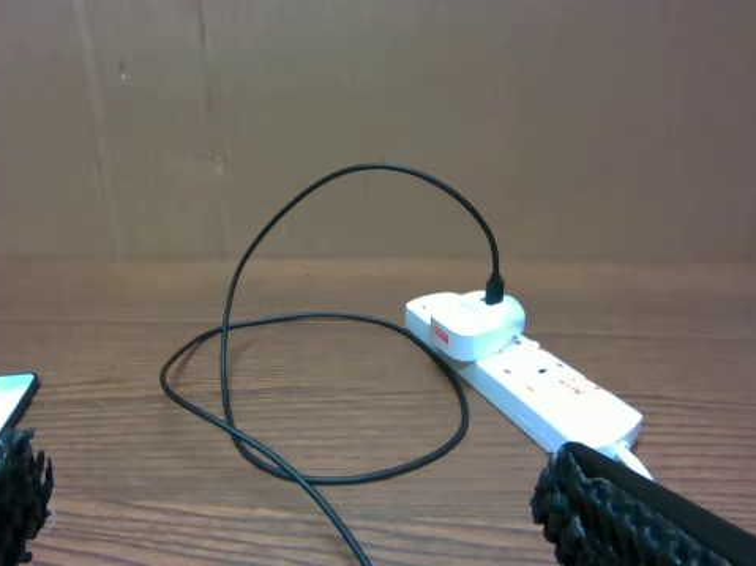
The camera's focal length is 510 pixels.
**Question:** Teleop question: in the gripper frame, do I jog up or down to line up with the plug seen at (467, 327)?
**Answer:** Down

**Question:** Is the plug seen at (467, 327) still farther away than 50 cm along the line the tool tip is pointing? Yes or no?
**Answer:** No

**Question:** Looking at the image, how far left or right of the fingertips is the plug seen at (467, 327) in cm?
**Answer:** 11.9 cm to the right

